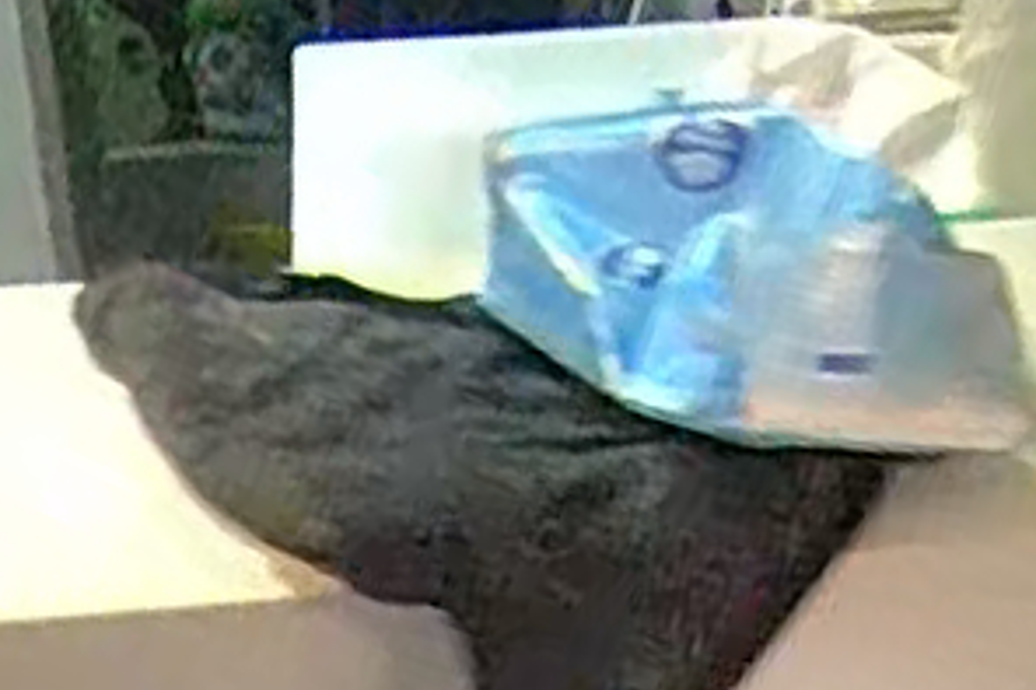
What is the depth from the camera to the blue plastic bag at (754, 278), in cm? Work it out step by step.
Opposite edges: (478, 291), (1015, 305)
Physical size across the line of sight ≈ 14.5 cm
Apparent size = √((1015 - 478)² + (305 - 291)²) = 537 px
Focal length ≈ 2050 px
Depth = focal length · physical size / apparent size = 2050 · 14.5 / 537 = 55.4 cm
